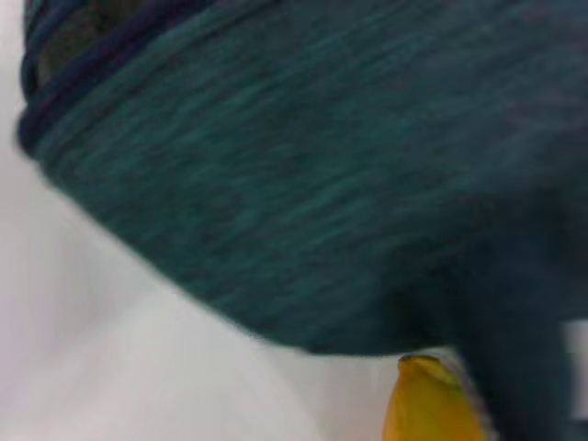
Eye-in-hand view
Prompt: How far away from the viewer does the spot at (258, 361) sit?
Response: Its depth is about 23.4 centimeters.

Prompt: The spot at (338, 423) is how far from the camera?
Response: I'd estimate 22.4 centimeters.

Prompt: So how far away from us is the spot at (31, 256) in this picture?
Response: I'd estimate 25.9 centimeters.

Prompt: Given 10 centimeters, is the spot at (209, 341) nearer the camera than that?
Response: No.

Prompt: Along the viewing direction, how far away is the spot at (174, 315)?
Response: Depth: 24.4 centimeters.

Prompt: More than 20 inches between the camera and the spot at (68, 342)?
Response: No.

